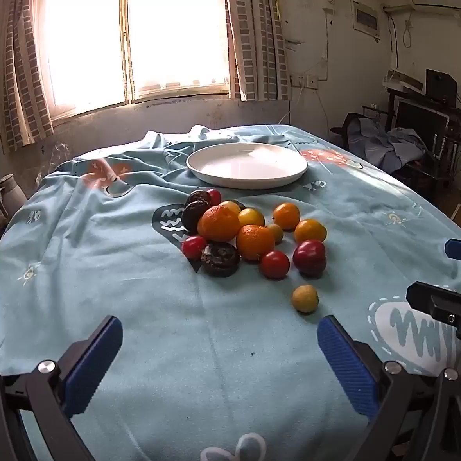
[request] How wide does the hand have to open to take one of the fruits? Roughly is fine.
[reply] 5 cm
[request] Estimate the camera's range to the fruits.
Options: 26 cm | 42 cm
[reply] 26 cm
